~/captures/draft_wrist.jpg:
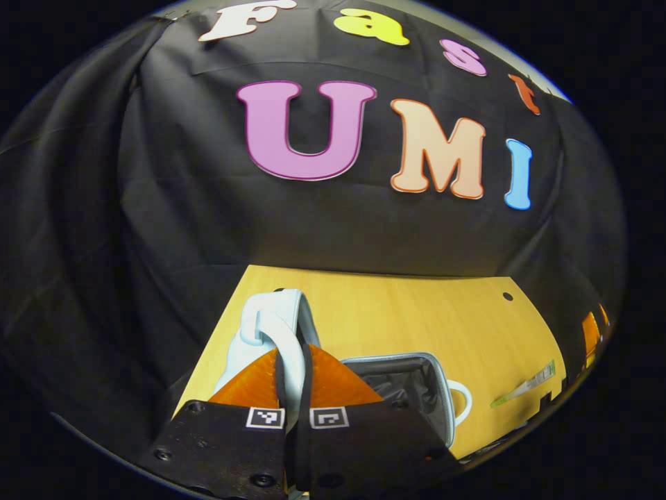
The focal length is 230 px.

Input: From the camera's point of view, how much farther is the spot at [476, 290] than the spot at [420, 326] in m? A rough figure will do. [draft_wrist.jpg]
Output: 0.16 m farther.
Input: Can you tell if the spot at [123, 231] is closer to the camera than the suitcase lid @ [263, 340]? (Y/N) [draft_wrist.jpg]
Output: N.
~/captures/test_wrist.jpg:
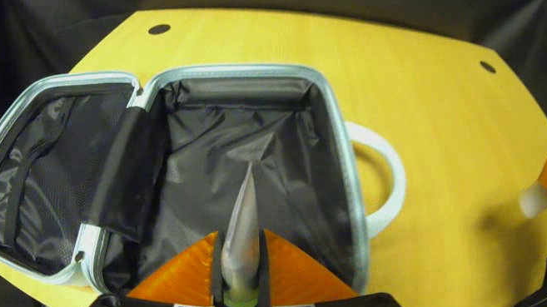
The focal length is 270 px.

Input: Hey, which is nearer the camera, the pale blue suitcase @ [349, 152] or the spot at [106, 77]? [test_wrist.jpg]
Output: Should be the pale blue suitcase @ [349, 152].
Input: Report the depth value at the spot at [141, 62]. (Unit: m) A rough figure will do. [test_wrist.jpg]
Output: 0.44 m, roughly.
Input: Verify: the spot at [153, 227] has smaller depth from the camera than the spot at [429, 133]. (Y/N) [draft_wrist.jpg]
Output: N.
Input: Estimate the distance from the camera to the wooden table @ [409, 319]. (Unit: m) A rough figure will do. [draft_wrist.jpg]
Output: Around 0.56 m.
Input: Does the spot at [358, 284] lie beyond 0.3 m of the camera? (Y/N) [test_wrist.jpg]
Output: N.
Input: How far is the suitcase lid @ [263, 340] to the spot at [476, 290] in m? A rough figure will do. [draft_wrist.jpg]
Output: Straight line: 0.83 m.
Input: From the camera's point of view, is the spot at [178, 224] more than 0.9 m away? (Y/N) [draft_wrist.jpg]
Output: N.
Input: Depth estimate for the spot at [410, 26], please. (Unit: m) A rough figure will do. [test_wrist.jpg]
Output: Its depth is about 0.58 m.
